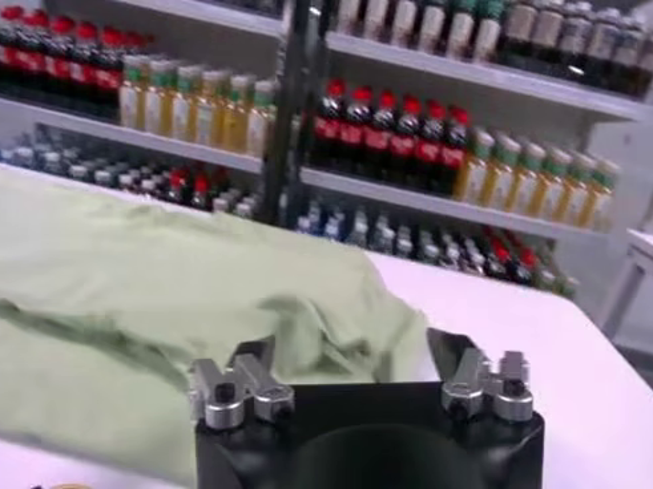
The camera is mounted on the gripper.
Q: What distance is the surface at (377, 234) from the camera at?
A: It's roughly 50.9 in from the lens.
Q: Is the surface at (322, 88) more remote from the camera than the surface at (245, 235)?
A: yes
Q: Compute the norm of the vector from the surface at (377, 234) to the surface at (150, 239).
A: Estimated: 35.7 in.
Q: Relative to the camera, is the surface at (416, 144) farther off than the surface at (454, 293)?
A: yes
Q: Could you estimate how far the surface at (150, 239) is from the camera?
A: 17.6 in from the camera.
